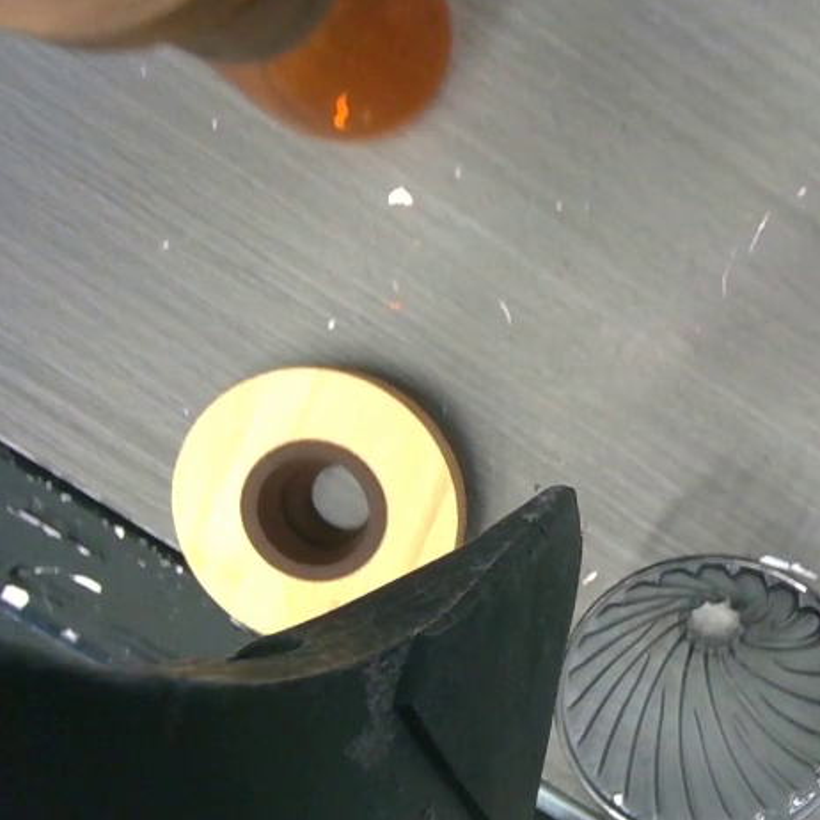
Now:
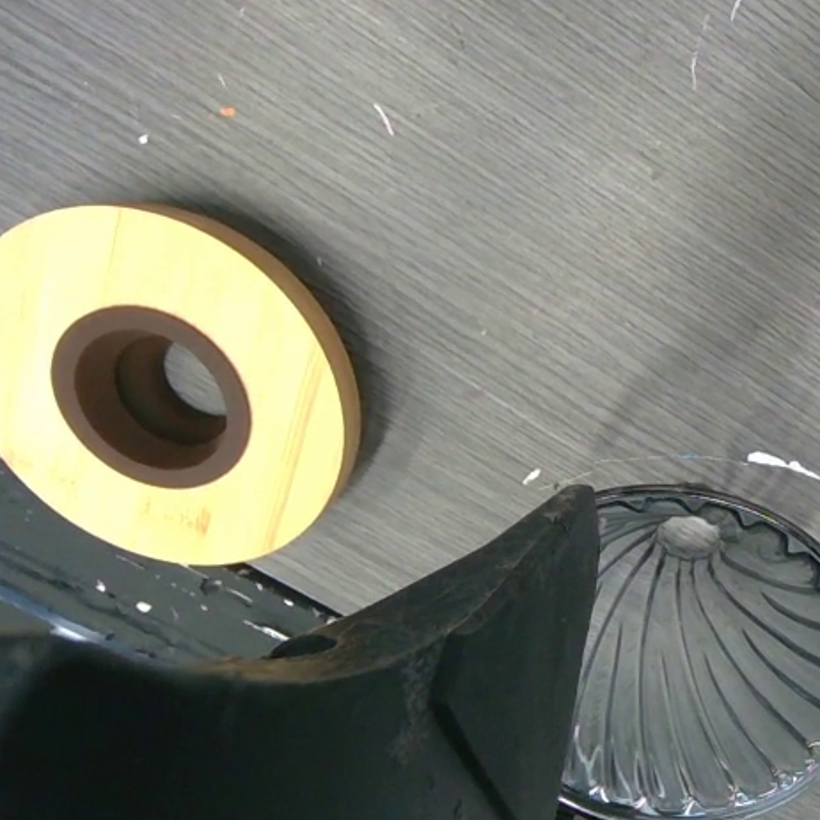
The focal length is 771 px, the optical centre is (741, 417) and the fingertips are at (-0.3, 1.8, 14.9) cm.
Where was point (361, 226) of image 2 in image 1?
[479, 385]
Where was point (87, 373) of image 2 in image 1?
[266, 494]
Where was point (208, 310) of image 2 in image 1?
[368, 442]
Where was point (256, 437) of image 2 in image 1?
[389, 535]
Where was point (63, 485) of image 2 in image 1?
[228, 581]
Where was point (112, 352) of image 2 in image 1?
[285, 476]
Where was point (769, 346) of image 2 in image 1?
[776, 474]
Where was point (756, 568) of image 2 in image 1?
[772, 642]
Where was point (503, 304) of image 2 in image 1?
[578, 442]
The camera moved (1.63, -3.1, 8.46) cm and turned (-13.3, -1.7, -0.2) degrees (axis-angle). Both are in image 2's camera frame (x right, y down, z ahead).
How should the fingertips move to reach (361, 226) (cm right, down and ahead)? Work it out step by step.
Same point in image 1: (479, 385)
Lens distortion: small
Without the rotation = (479, 385) rotated by (13.3, 1.7, 0.2) degrees = (495, 201)
Disparity in x = 495 − 361 = 134 px
Pixels from centre = 495 − 741 = -246 px
Depth = (focal length × move right − pixels from centre × move ahead) ÷ disparity = (771 × 1.63 − (-246) × 8.46) ÷ 134 = (1256.73 − (-2081.16)) ÷ 134 = 3337.89 ÷ 134 = 24.9 cm
Right of the camera ≈ -12.4 cm
Down from the camera ≈ -6.3 cm
Offset = (right, down, depth) − fingertips = (-12.4, -6.3, 24.9) − (-0.3, 1.8, 14.9) = (-12.1, -8.1, 10.0) cm
Is that point where the fingertips would close? no
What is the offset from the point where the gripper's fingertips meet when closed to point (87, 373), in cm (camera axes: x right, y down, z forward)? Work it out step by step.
Same point in image 1: (266, 494)
Lens distortion: small
Without the rotation = (266, 494) rotated by (13.3, 1.7, 0.2) degrees = (295, 313)
Disparity in x = 295 − 87 = 208 px
Pixels from centre = 295 − 741 = -446 px
Depth = (focal length × move right − pixels from centre × move ahead) ÷ disparity = (771 × 1.63 − (-446) × 8.46) ÷ 208 = (1256.73 − (-3773.16)) ÷ 208 = 5029.89 ÷ 208 = 24.2 cm
Right of the camera ≈ -20.8 cm
Down from the camera ≈ -1.4 cm
Offset = (right, down, depth) − fingertips = (-20.8, -1.4, 24.2) − (-0.3, 1.8, 14.9) = (-20.5, -3.2, 9.3) cm
Is that point where the fingertips would close? no
